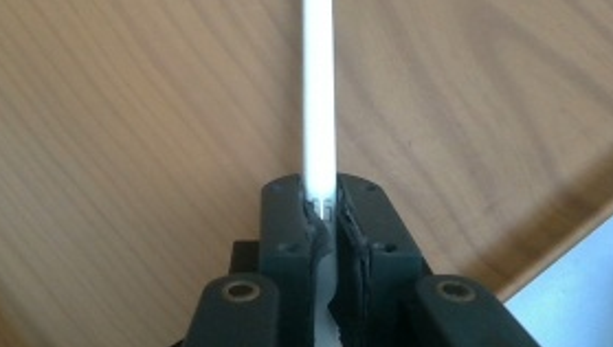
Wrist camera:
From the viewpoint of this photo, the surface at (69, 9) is 4.6 inches away.
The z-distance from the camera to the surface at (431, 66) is 4.9 inches.
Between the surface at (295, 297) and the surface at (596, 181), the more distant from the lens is the surface at (596, 181).
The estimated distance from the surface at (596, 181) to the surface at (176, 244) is 4.2 inches.
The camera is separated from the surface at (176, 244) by 4.5 inches.
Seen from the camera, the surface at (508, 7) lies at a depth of 5.0 inches.
